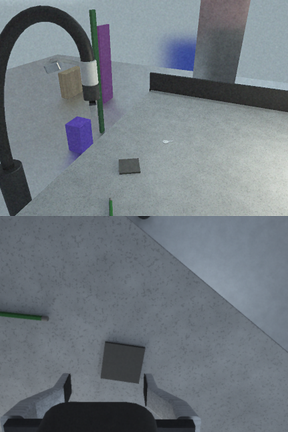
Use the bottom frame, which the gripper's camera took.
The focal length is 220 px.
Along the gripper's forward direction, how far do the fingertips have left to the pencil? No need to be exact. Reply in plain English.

Looking down the gripper's axis, the fingertips are behind the pencil by 24 cm.

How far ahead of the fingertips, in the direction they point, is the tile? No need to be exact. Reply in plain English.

The forward distance from the fingertips along the gripper's pointing direction to the tile is 24 cm.

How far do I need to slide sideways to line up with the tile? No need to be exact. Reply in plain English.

The lateral offset of the tile from the gripper fingertips is 1 cm to the right.

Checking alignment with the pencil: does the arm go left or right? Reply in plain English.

The lateral correction needed for the pencil is to the left.

